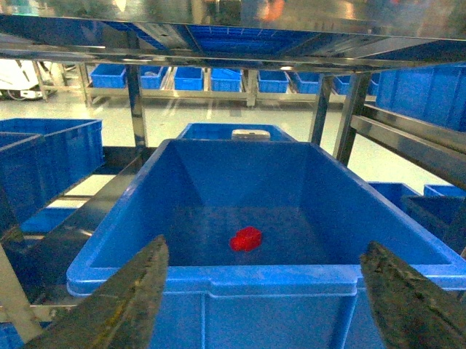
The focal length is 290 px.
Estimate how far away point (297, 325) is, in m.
0.262
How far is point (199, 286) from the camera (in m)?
0.231
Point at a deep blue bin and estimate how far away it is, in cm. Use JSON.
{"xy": [199, 190], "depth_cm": 71.7}
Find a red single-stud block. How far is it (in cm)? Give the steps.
Pixel: (248, 239)
Edges: (231, 238), (261, 238)
Size in the image = 261 - 231 = 30 px
Real size: about 6.0 cm
Depth = focal length * real size / size in the image = 290 * 6.0 / 30 = 58.0 cm
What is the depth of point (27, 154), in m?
0.626
